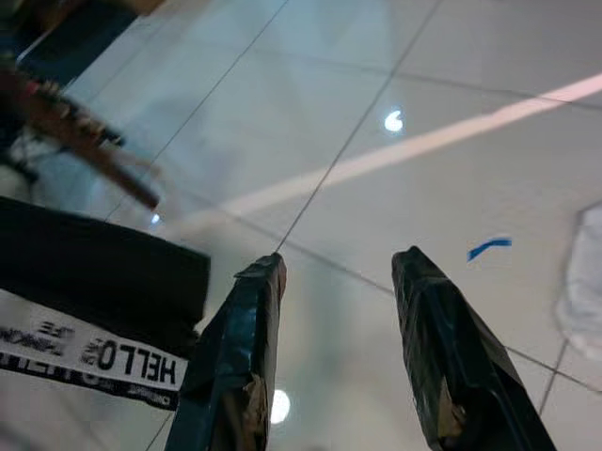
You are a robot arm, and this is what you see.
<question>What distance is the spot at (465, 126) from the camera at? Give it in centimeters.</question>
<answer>89.1 centimeters</answer>
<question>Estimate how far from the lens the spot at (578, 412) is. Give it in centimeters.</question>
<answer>59.1 centimeters</answer>
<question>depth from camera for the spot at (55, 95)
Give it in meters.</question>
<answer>0.834 meters</answer>
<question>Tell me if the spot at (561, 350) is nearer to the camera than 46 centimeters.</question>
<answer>nope</answer>
